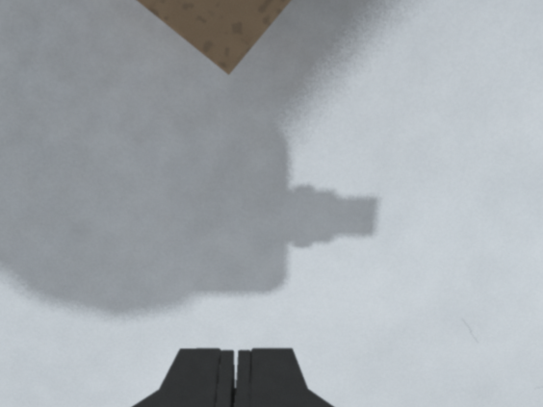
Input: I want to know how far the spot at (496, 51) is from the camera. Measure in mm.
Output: 116 mm
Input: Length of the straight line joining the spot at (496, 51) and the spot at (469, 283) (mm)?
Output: 62 mm
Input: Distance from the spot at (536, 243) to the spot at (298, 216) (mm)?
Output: 62 mm
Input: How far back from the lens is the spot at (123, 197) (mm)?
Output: 133 mm
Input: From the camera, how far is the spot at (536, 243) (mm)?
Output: 140 mm
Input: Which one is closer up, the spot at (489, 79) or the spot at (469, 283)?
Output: the spot at (489, 79)
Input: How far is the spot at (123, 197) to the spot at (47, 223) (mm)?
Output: 21 mm
